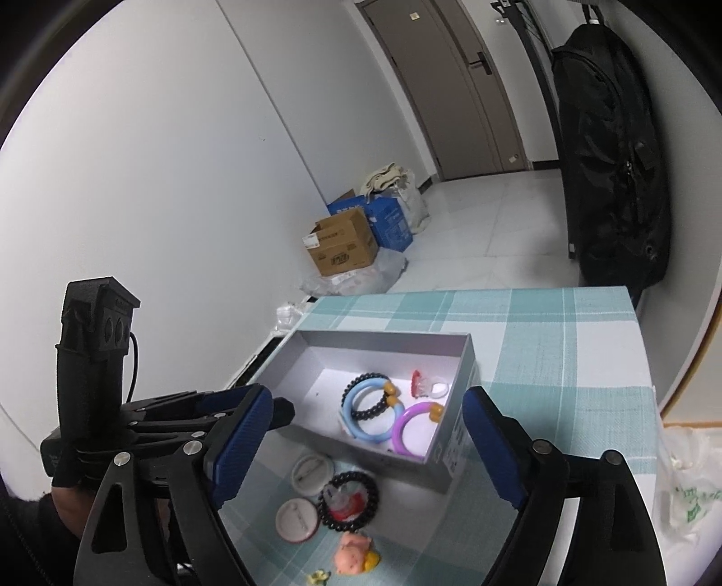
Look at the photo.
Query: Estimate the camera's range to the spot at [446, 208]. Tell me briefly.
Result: In this image, the depth of the spot at [446, 208] is roughly 67.9 in.
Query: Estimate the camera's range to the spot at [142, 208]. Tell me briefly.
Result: In this image, the depth of the spot at [142, 208] is roughly 26.4 in.
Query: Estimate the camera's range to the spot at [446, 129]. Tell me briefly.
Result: In this image, the depth of the spot at [446, 129] is roughly 76.2 in.
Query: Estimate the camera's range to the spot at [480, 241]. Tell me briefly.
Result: In this image, the depth of the spot at [480, 241] is roughly 48.4 in.
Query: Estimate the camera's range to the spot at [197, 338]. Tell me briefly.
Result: In this image, the depth of the spot at [197, 338] is roughly 35.1 in.
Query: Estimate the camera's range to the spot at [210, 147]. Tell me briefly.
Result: In this image, the depth of the spot at [210, 147] is roughly 32.9 in.
